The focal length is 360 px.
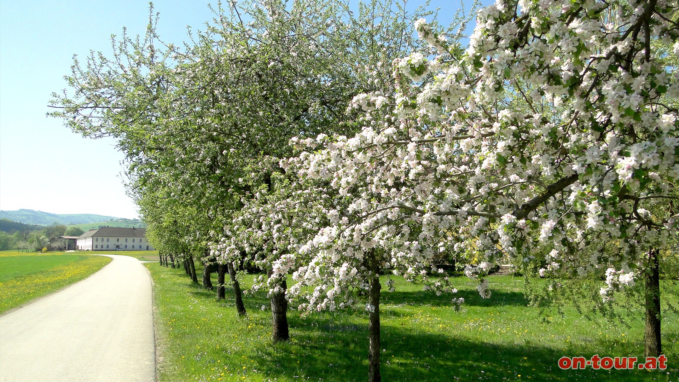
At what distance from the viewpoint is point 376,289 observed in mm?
8938

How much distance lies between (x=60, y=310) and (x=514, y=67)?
20.7m

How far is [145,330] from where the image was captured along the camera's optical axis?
42.7 ft

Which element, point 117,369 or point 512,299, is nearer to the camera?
point 117,369

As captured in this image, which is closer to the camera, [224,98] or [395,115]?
[395,115]

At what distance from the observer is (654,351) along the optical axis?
9.40 metres

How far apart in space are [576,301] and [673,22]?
25.1ft

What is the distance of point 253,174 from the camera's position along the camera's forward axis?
8.65m

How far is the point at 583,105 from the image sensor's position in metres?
3.58

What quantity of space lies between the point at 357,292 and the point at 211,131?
5639mm

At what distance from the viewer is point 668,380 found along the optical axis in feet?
25.7

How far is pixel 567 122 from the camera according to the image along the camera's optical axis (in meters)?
4.12

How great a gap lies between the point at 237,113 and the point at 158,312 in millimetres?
11612

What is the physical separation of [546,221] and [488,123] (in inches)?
66.1

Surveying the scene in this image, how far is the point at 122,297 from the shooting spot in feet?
69.7

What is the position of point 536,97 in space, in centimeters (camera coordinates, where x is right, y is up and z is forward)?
(207, 98, 383)

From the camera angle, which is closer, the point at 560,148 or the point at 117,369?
the point at 560,148

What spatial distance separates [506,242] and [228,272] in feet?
57.8

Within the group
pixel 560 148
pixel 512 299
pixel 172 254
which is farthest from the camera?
pixel 172 254

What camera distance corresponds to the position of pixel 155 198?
13.1 m

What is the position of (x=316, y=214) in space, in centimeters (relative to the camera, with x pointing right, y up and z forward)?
(-46, -47, 721)

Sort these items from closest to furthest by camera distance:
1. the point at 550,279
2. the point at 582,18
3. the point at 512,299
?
the point at 582,18
the point at 550,279
the point at 512,299

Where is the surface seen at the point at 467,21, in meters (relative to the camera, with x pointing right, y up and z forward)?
(3.75, 4.98, 10.67)
